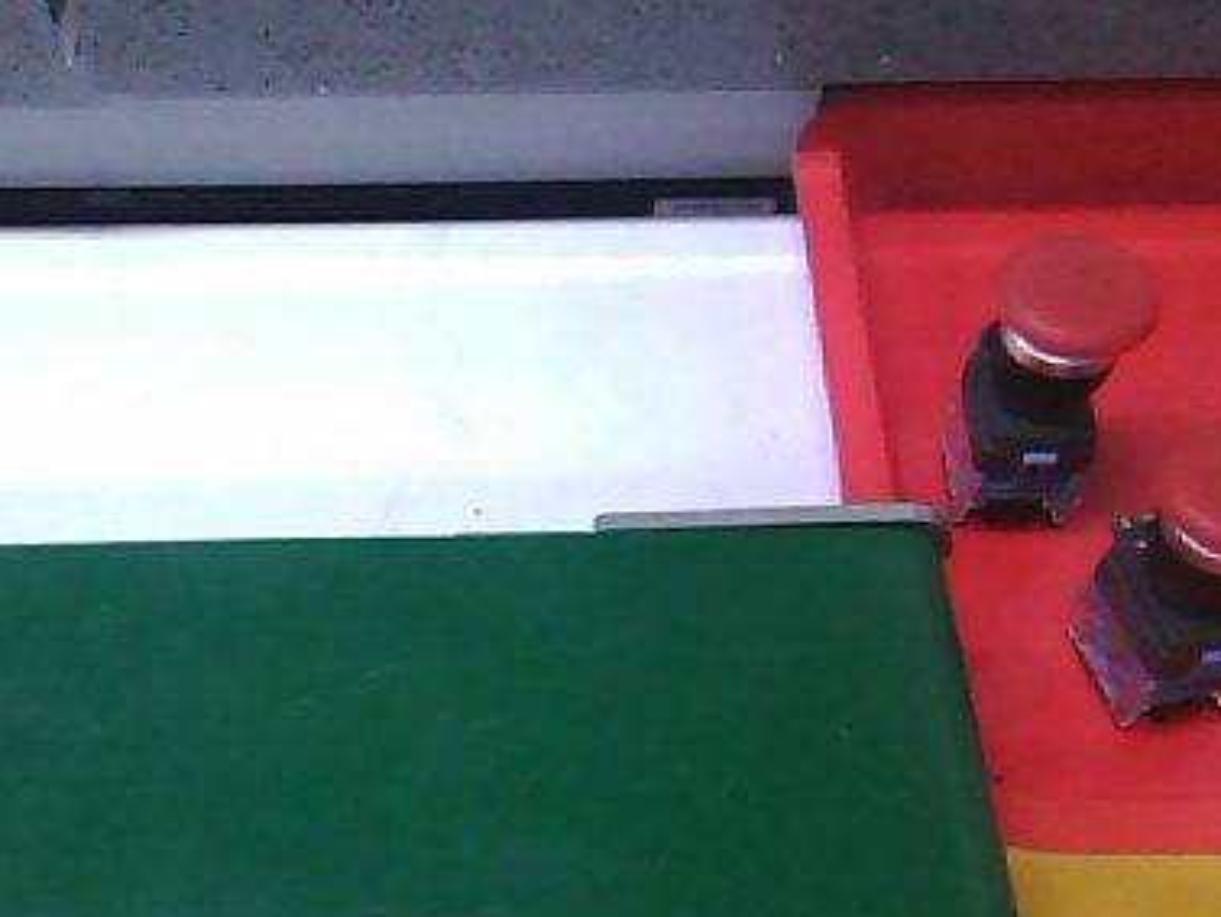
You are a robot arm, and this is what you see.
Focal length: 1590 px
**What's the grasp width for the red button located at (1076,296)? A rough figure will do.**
Probably around 4 centimeters.

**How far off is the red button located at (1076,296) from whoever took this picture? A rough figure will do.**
Around 38 centimeters.

